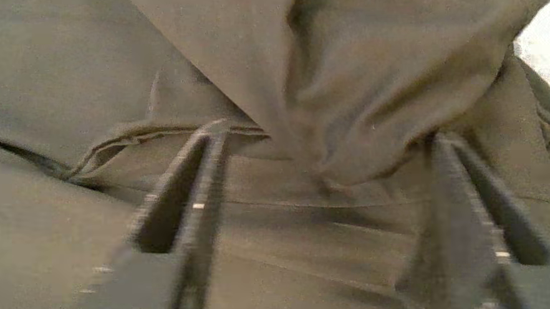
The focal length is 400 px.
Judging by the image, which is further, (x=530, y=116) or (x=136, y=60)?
(x=136, y=60)

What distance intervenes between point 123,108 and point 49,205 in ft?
0.19

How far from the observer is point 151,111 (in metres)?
0.18

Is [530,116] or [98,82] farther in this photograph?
[98,82]

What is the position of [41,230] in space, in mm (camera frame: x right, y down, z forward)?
(-112, 37, 196)

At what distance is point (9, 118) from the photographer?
20.4 centimetres

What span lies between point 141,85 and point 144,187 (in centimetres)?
4.8

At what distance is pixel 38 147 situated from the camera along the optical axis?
0.20 metres

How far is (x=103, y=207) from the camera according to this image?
192mm

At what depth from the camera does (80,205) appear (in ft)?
0.63

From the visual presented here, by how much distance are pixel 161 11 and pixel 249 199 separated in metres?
0.08

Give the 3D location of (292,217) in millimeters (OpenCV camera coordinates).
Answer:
(7, 26, 166)

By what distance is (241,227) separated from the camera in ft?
0.55

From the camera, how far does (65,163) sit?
19.6 cm

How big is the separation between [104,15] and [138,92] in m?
0.04

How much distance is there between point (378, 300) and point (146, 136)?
4.81 inches

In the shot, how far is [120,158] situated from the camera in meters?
0.19

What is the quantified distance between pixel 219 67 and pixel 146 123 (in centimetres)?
4.8

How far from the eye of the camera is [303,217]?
0.17m

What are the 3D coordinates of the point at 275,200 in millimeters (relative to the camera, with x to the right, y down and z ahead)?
(0, 19, 168)
